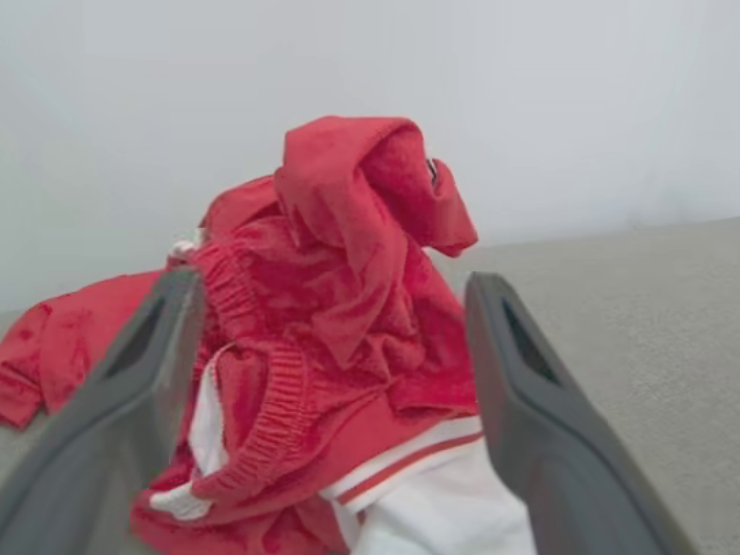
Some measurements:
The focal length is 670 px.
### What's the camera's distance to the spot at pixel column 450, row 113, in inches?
25

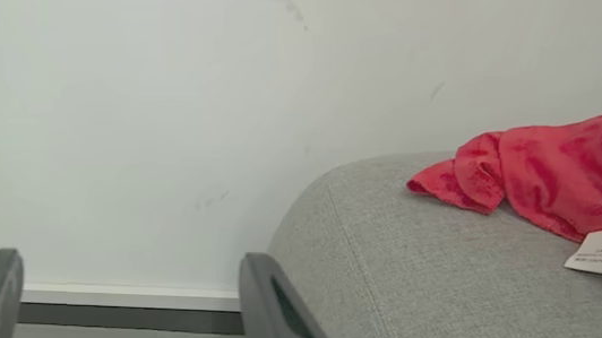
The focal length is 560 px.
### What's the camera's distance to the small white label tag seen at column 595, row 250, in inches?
14

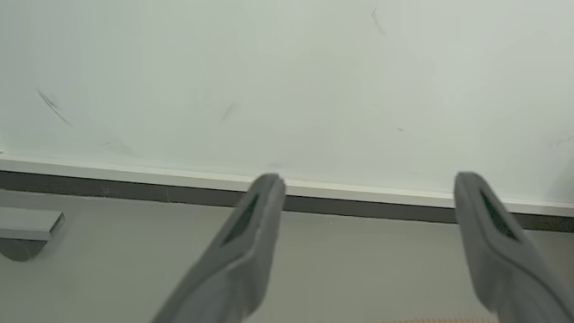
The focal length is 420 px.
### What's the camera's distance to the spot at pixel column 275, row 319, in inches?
25

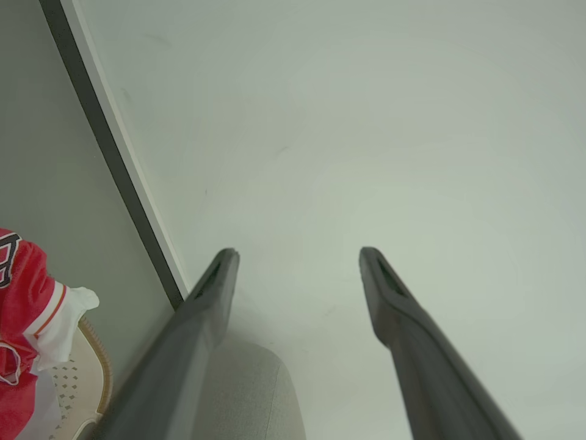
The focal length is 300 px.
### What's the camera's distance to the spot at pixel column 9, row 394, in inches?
13

